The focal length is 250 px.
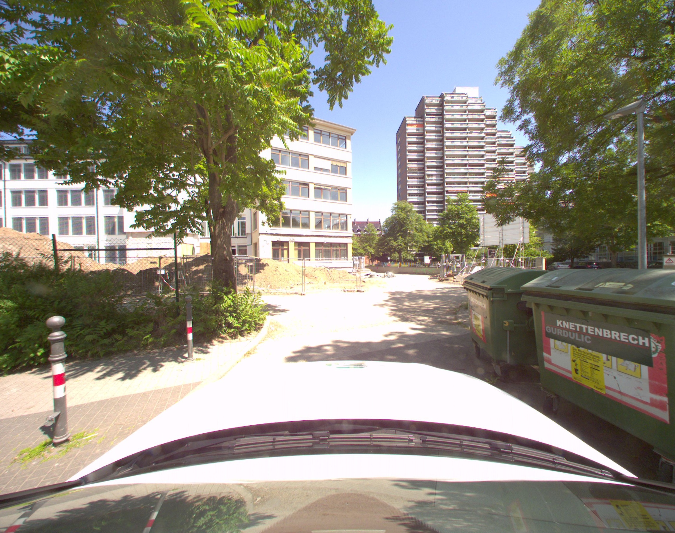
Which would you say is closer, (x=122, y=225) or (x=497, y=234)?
(x=497, y=234)

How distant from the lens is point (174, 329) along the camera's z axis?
515 centimetres

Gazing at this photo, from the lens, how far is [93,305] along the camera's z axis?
15.1ft

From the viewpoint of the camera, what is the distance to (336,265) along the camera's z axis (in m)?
36.1

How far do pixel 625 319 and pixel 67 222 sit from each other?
55192 mm

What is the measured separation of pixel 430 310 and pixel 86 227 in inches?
1956

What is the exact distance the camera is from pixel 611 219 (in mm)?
12782

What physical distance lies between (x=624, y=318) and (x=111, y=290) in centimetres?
691

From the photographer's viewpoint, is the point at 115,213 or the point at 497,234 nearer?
the point at 497,234

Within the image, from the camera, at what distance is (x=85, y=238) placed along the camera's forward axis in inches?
1438

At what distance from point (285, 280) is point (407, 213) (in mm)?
34464

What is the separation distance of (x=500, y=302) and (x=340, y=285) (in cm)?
1623

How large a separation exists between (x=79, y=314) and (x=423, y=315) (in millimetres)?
8000

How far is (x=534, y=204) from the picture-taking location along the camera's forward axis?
8863 mm

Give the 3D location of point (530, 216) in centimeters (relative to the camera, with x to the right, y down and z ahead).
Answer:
(770, -194, 1031)

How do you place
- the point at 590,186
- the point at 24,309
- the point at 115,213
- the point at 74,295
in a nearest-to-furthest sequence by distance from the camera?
the point at 24,309 < the point at 74,295 < the point at 590,186 < the point at 115,213

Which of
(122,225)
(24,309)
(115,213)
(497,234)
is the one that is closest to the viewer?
(24,309)

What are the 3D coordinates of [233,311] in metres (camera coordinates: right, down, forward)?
(-2.43, 1.02, 5.65)

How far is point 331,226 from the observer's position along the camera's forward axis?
118 ft

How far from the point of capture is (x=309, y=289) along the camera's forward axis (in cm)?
1570

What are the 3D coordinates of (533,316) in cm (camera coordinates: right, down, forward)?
(199, 53, 263)

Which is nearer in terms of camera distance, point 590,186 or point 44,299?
point 44,299

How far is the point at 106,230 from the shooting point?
37017mm
